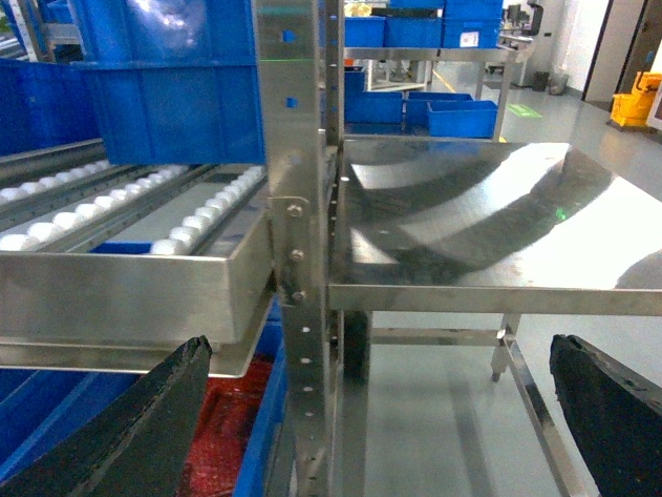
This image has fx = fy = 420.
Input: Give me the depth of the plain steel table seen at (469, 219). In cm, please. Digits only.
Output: 64.2
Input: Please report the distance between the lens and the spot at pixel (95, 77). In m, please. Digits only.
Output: 0.707
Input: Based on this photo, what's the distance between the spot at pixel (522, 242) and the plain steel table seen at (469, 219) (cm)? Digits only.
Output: 9.2
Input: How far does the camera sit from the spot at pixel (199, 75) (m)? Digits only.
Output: 0.690
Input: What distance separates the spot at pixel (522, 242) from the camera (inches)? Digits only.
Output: 22.7
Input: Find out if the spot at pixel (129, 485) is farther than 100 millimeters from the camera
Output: no
